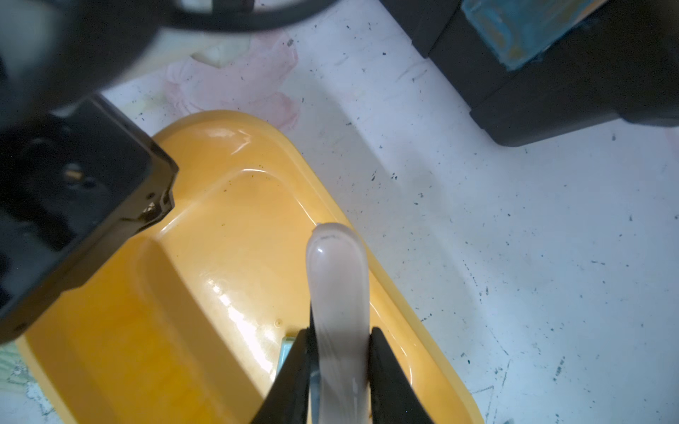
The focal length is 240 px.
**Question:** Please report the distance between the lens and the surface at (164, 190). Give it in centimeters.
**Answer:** Close to 7.9 centimeters.

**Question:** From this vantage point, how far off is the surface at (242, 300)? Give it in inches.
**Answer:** It's 7.1 inches away.

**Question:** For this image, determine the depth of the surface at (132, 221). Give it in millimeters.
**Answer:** The depth is 76 millimeters.

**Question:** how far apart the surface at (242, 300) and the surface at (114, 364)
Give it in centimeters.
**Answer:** The distance is about 7.9 centimeters.

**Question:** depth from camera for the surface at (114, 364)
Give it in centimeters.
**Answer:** About 14.7 centimeters.

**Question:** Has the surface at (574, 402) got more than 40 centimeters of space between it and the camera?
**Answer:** No.

